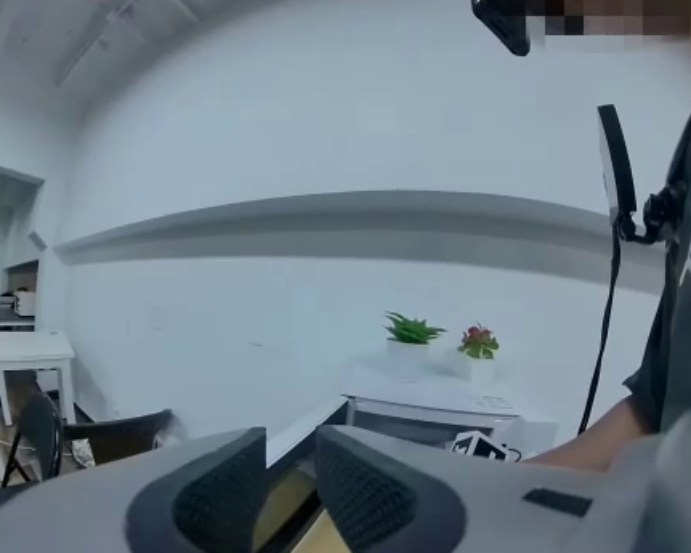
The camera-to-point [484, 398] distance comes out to 48.4 cm.
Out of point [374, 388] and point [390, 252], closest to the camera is point [374, 388].
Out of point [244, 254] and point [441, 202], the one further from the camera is point [244, 254].
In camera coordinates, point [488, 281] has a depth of 72.3 cm.
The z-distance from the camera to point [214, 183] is 78.4 cm.
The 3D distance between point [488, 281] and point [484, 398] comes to 36.6 cm.
